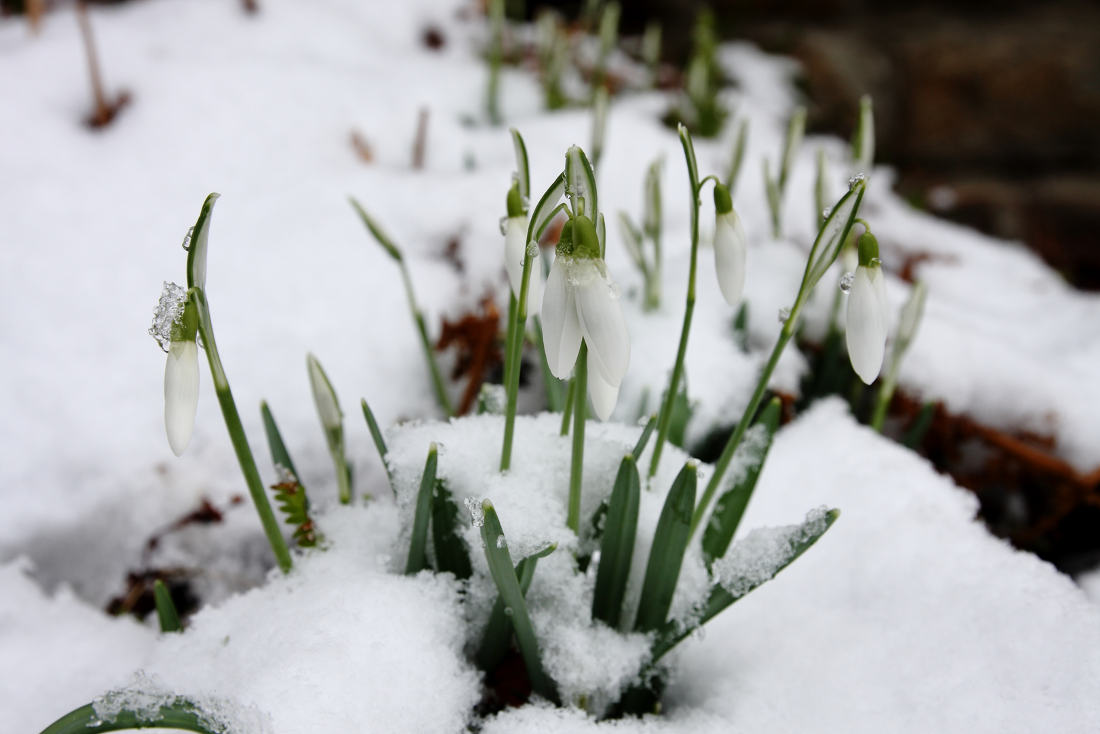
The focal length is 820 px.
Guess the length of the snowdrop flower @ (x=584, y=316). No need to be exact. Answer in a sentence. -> The overall length of the snowdrop flower @ (x=584, y=316) works out to 3 cm.
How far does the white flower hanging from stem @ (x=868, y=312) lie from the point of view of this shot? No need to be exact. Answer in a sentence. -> The image puts the white flower hanging from stem @ (x=868, y=312) at a depth of 13 cm.
